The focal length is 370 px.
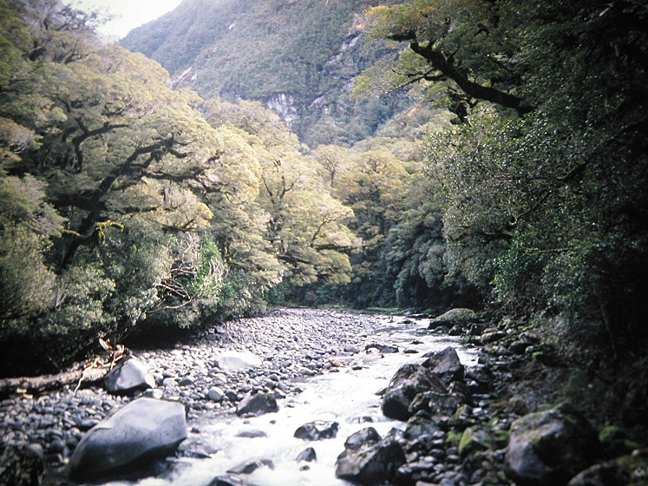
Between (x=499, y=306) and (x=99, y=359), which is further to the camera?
(x=499, y=306)

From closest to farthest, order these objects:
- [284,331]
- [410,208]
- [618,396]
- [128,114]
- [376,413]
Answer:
[618,396] < [376,413] < [128,114] < [284,331] < [410,208]

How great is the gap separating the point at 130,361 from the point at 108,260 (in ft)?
13.4

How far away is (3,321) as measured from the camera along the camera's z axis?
863cm

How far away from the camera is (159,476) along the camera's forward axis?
227 inches

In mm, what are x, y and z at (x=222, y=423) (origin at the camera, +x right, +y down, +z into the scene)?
(-2146, 3808, 7779)

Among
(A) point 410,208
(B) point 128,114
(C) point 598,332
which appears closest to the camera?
(C) point 598,332

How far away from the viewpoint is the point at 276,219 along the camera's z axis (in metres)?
26.7

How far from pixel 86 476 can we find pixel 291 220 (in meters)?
21.8

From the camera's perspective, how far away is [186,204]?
1524cm

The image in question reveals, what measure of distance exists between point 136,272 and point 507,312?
522 inches

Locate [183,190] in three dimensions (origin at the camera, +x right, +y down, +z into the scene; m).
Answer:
(-6.00, -2.24, 15.73)

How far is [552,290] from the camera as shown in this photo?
6680mm

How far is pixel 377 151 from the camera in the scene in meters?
37.2

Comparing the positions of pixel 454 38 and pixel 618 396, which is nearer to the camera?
pixel 618 396

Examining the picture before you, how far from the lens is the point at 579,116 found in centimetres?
666

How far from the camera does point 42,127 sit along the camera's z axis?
1125 centimetres

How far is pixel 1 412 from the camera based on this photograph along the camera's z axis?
7.30 metres

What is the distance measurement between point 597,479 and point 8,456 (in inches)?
311

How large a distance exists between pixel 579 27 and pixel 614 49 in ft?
2.26

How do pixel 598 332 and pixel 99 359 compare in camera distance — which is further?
pixel 99 359

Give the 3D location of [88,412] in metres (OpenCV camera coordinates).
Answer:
(-4.91, 3.53, 7.69)

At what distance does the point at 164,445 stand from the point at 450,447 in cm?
468
